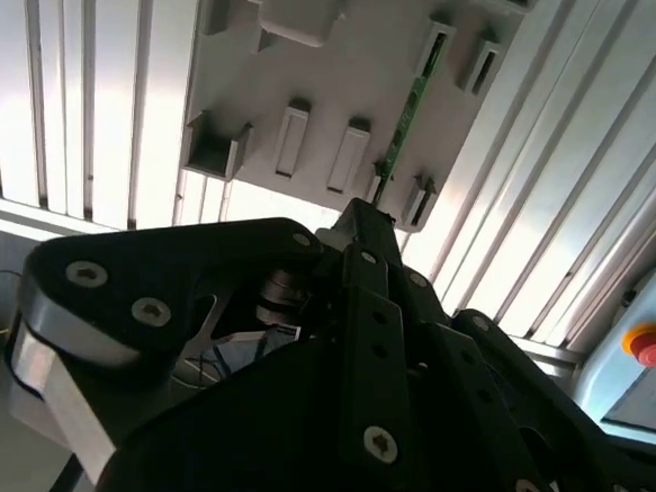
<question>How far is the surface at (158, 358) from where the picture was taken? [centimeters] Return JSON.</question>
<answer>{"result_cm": 7.1}</answer>
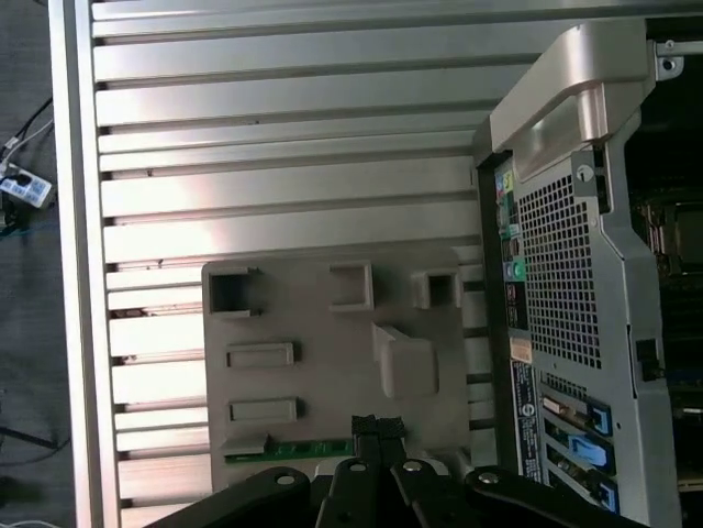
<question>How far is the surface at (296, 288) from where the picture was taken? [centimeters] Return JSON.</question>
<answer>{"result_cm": 36.6}</answer>
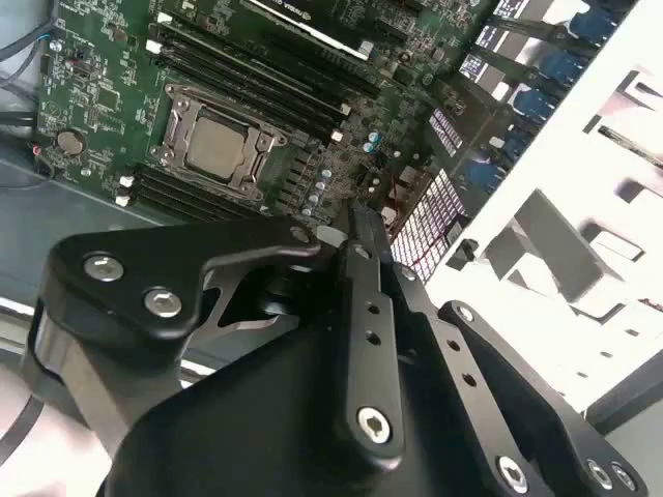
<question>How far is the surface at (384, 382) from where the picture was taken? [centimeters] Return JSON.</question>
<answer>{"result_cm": 7.5}</answer>
